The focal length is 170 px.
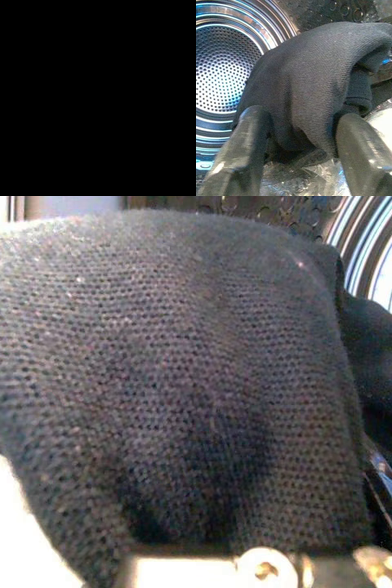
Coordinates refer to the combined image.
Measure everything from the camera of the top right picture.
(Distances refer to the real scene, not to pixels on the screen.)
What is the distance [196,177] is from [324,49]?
445 millimetres

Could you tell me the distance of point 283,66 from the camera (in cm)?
10.8

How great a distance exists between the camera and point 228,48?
1.896 feet

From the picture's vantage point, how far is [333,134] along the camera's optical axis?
0.09 m

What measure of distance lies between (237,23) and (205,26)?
4.31 inches

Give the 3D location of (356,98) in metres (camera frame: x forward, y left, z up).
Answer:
(0.094, -0.034, 0.000)

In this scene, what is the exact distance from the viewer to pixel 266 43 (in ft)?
2.03

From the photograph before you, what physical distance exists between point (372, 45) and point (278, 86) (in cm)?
5.6

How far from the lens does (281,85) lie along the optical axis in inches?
4.03

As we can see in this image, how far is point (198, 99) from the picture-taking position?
0.54m

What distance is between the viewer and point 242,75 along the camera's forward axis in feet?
1.98

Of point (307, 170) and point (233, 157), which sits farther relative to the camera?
point (307, 170)

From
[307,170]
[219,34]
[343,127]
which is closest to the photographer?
[343,127]

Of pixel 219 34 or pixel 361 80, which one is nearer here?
pixel 361 80

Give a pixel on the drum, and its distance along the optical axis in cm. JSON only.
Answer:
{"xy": [215, 69], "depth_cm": 56.2}

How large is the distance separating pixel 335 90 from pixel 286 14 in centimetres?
56.6

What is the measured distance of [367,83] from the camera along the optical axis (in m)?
0.10

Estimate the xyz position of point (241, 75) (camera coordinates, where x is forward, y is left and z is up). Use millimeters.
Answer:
(602, 192, 81)
